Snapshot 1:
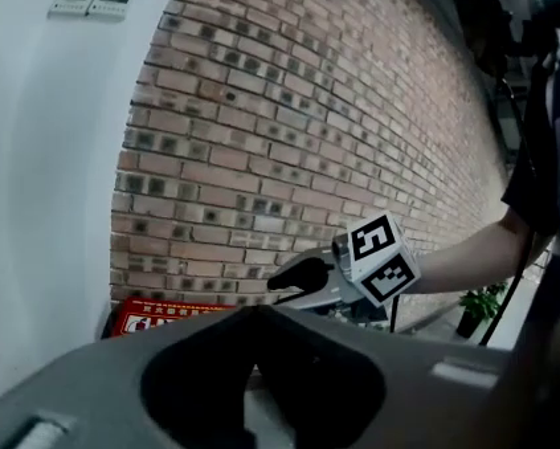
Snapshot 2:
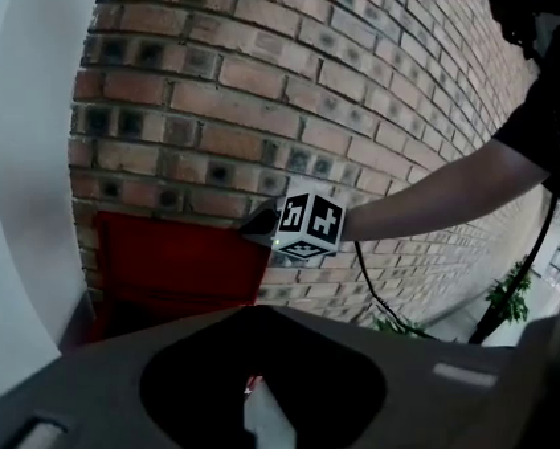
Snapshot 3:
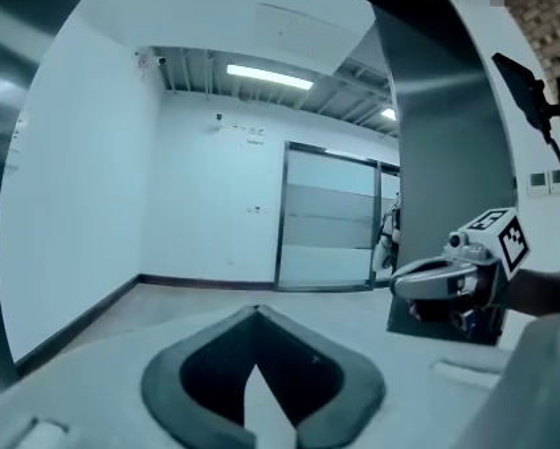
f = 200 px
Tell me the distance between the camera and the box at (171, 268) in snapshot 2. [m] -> Roughly 0.401 meters from the viewpoint.
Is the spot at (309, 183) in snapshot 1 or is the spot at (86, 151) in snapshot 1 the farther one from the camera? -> The spot at (309, 183) in snapshot 1 is further away.
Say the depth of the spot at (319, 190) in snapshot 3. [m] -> Looks like 3.602 meters.
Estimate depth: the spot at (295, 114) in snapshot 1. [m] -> It's 0.605 meters away.
